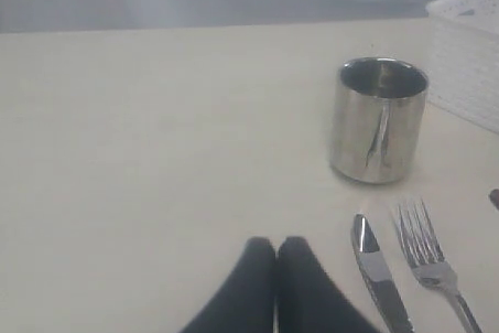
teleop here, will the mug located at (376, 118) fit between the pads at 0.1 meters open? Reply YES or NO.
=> YES
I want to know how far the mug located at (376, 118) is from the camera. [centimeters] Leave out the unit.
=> 39.5
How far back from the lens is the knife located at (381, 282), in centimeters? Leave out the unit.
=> 34.2
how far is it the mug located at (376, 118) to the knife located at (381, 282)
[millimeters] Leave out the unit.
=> 118
